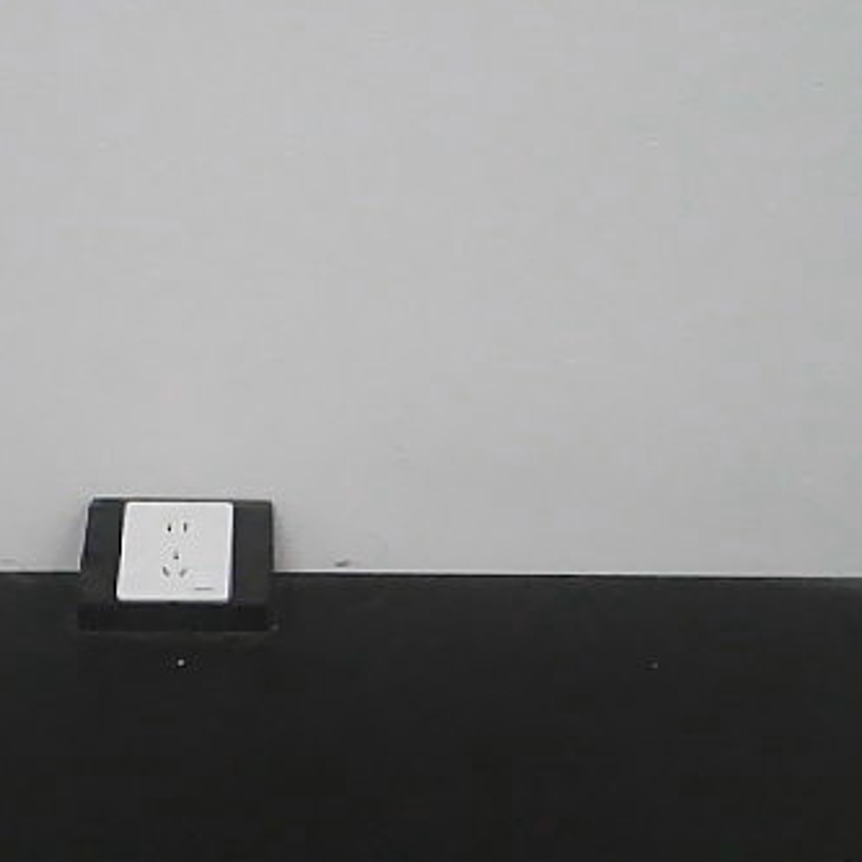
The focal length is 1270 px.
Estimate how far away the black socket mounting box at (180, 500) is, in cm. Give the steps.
True size ≈ 14.5 cm
Edge pixels: (89, 500), (270, 500)
Size in the image = 270 - 89 = 181 px
Depth = focal length · true size / size in the image = 1270 · 14.5 / 181 = 101.7 cm
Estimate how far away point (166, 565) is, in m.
0.97
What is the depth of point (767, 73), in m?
0.89
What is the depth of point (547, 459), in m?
1.01
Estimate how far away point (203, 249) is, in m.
0.94
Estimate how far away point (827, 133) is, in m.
0.90
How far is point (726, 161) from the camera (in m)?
0.92
